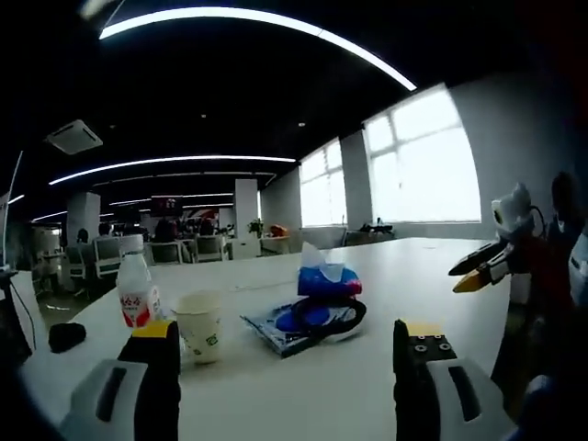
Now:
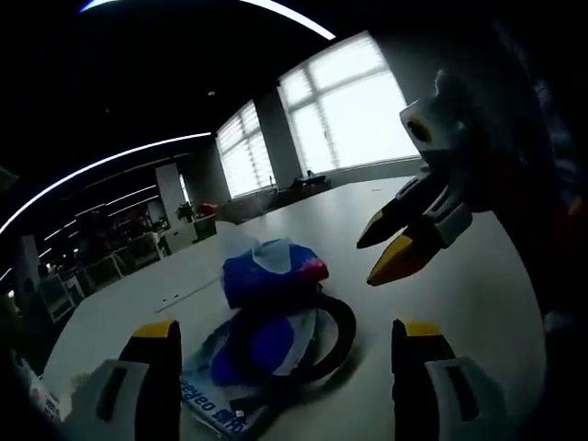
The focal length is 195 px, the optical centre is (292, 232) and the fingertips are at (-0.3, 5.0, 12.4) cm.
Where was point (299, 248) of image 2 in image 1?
[349, 271]
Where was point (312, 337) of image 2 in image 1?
[340, 316]
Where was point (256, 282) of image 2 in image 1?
[318, 283]
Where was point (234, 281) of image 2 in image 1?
[305, 279]
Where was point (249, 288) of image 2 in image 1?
[313, 286]
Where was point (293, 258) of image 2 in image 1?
[343, 275]
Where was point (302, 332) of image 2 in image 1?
[335, 314]
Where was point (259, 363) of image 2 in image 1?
[307, 321]
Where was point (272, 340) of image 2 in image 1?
[317, 314]
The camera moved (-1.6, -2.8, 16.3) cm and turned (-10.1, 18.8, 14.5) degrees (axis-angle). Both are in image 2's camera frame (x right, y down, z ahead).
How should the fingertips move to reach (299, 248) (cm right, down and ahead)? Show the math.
In image 1: (349, 271)
Lens distortion: small
Without the rotation = (349, 271) rotated by (10.1, -18.8, -14.5) degrees = (287, 229)
Parallax in y = 229 - 248 = -19 px
Pixels from centre = 229 - 232 = -3 px
Depth = (focal length * move down - pixels from centre * move ahead) / parallax = (195 * (-2.8) - (-3) * 16.3) / (-19) = (-546 - (-48.9)) / (-19) = -497.1 / (-19) = 26.2 cm
Right of the camera = (x - centre x) * depth / focal length = (299 - 292) * 26.2 / 195 = 0.9 cm
Down from the camera = (y - centre y) * depth / focal length = (248 - 232) * 26.2 / 195 = 2.1 cm
From the fingertips = (right, down, depth) - fingertips = (0.9, 2.1, 26.2) - (-0.3, 5.0, 12.4) = (1.2, -2.9, 13.8) cm
Is that point where the fingertips would close? no
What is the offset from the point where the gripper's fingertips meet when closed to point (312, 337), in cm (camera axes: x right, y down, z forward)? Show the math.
In image 1: (340, 316)
Lens distortion: large, but it mostly cancels out here
Without the rotation = (340, 316) rotated by (10.1, -18.8, -14.5) degrees = (288, 270)
Parallax in y = 270 - 337 = -67 px
Pixels from centre = 270 - 232 = 38 px
Depth = (focal length * move down - pixels from centre * move ahead) / parallax = (195 * (-2.8) - 38 * 16.3) / (-67) = (-546 - 619.4) / (-67) = -1165.4 / (-67) = 17.4 cm
Right of the camera ≈ 2.0 cm
Down from the camera ≈ 10.5 cm
From the fingertips = (right, down, depth) - fingertips = (2.0, 10.5, 17.4) - (-0.3, 5.0, 12.4) = (2.3, 5.5, 5.0) cm
Is that point where the fingertips would close? no
